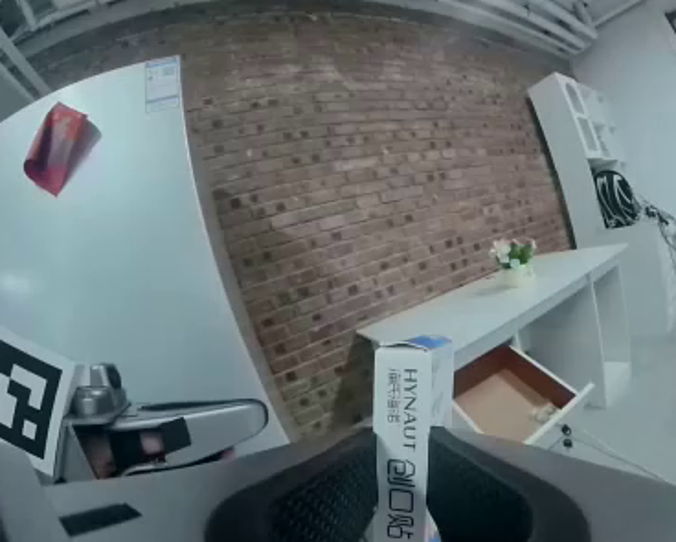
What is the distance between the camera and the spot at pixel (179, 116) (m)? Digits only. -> 0.50
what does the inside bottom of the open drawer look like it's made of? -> it looks like it's made of brown wood.
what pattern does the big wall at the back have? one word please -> brick
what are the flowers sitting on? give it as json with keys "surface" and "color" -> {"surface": "desk", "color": "white"}
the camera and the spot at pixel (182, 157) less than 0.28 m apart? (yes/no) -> No.
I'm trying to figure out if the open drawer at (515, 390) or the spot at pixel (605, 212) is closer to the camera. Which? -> open drawer at (515, 390)
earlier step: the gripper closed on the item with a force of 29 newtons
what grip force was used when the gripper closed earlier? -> the gripper closed with a force of 29 newtons.
